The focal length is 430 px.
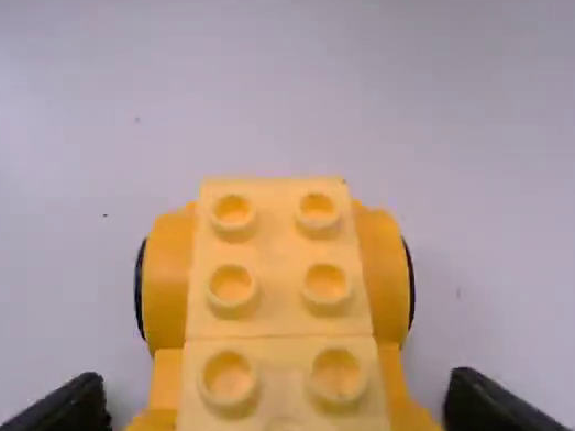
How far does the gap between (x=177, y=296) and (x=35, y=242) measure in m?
0.07

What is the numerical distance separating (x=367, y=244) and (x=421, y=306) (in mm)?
38

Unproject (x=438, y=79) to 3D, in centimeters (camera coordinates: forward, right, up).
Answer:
(19.0, 6.5, 5.8)

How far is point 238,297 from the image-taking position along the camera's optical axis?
0.08m

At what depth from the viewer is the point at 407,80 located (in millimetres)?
189

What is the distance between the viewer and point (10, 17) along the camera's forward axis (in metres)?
0.22

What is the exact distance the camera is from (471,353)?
0.11m

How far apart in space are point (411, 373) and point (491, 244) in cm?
5.1

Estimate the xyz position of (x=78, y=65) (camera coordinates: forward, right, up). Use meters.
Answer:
(0.193, -0.094, 0.067)

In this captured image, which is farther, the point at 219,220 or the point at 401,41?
the point at 401,41

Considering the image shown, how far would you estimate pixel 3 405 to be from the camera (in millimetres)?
99

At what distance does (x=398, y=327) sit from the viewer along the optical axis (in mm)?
89

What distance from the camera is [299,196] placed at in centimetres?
8.7

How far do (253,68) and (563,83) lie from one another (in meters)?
0.13

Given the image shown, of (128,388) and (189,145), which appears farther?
(189,145)

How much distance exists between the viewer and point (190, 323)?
0.07 meters

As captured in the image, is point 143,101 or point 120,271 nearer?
point 120,271
